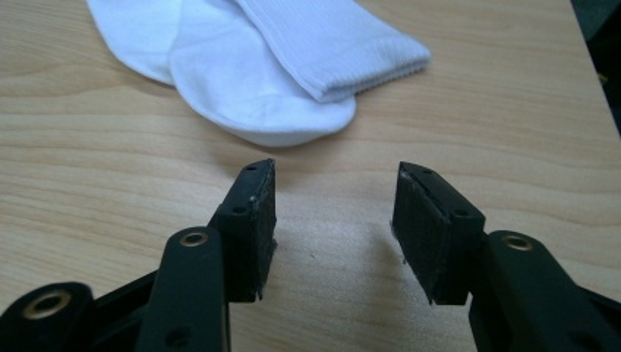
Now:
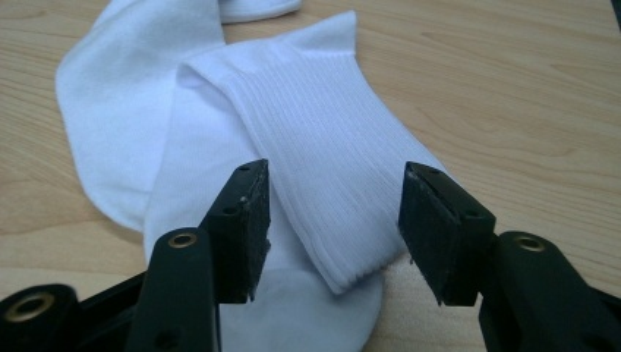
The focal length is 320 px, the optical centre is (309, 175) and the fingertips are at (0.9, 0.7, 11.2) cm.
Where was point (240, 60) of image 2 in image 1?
out of view
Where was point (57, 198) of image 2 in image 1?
[94, 73]
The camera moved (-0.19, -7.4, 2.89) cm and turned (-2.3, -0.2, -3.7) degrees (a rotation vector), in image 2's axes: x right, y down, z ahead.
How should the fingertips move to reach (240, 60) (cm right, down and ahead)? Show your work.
In image 1: out of view, so can't triangulate
Estimated depth ≈ 15.8 cm
Right of the camera = (x − centre x) × depth ÷ focal length = (240 − 309) × 15.8 ÷ 320 = -3.4 cm
Down from the camera = (y − centre y) × depth ÷ focal length = (60 − 175) × 15.8 ÷ 320 = -5.7 cm
Offset = (right, down, depth) − fingertips = (-3.4, -5.7, 15.8) − (0.9, 0.7, 11.2) = (-4.3, -6.4, 4.6) cm
If I closed now, would that point be between the fingertips? no
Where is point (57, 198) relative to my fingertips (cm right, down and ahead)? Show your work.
In image 1: (94, 73)
Lens distortion: small
Without the rotation = (94, 73) rotated by (2.3, 0.2, 3.7) degrees = (100, 45)
Parallax in y = 45 − 198 = -153 px
Pixels from centre = 45 − 175 = -130 px
Depth = (focal length × move down − pixels from centre × move ahead) ÷ parallax = (320 × (-7.4) − (-130) × 2.89) ÷ (-153) = (-2368 − (-375.7)) ÷ (-153) = -1992.3 ÷ (-153) = 13.0 cm
Right of the camera ≈ -10.4 cm
Down from the camera ≈ 0.9 cm
Offset = (right, down, depth) − fingertips = (-10.4, 0.9, 13.0) − (0.9, 0.7, 11.2) = (-11.3, 0.2, 1.8) cm
If I closed now, would that point be between the fingertips? no
